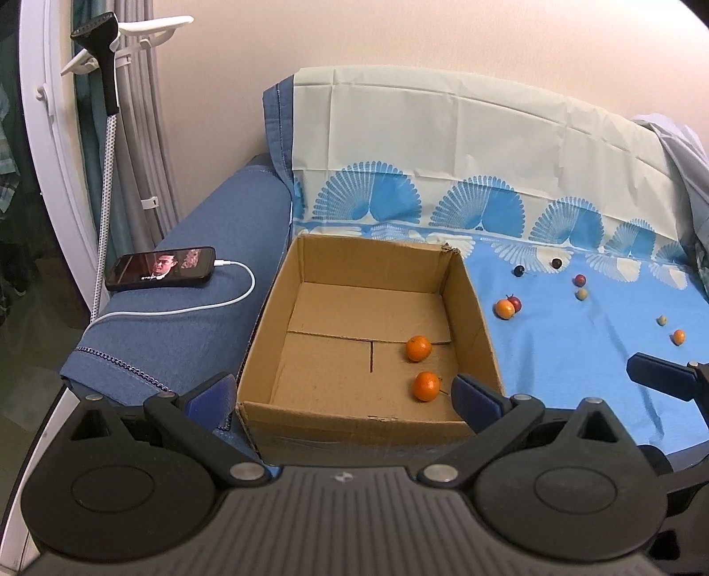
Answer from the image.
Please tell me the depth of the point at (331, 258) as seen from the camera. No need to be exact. 23 inches
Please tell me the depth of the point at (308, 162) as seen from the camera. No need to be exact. 30 inches
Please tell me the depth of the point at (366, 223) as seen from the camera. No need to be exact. 33 inches
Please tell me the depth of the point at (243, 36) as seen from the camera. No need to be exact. 28 inches
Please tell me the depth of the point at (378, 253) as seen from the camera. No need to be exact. 22 inches
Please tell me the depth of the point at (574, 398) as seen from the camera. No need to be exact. 17 inches
